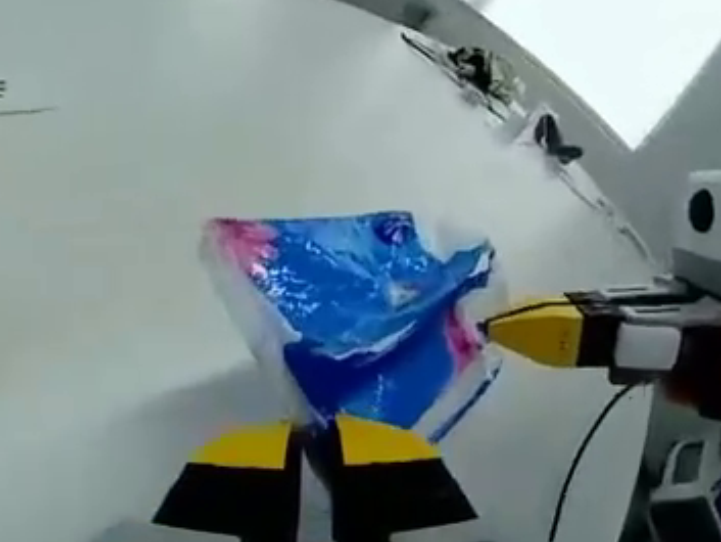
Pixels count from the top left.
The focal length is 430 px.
Prompt: What's the camera's distance to pixel 664,136? I need it in cm. Number only.
Response: 152.9

Prompt: What's the camera's distance to pixel 587,99? I need it in cm. Number only.
Response: 175.1

Prompt: What's the camera's distance to pixel 574,209? I need it in cm. Number only.
Response: 89.5

